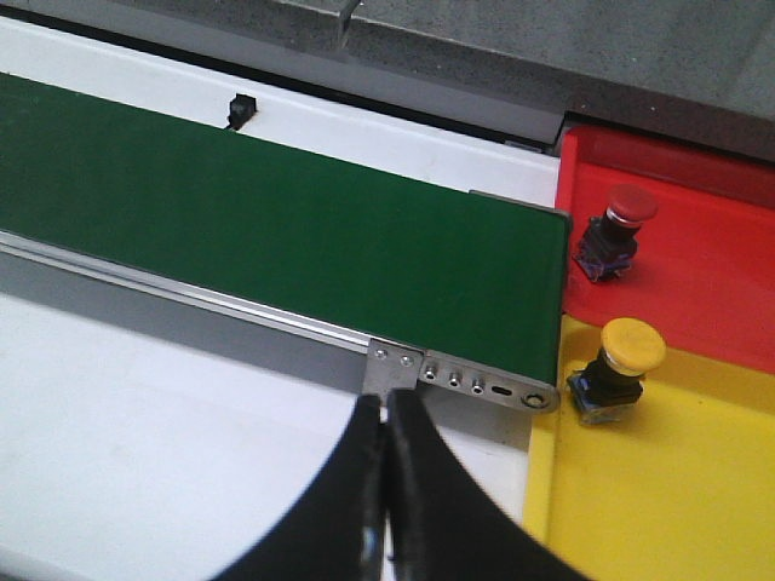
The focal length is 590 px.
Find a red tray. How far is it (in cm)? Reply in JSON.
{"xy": [700, 279], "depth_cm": 50.3}
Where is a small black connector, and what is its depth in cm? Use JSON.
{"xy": [244, 108], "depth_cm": 58.4}
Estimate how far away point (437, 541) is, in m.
0.07
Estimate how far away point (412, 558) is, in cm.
6.7
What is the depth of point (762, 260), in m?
0.53
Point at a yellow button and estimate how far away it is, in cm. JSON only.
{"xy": [633, 345], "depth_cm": 35.1}
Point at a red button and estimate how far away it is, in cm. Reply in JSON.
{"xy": [631, 202], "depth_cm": 44.0}
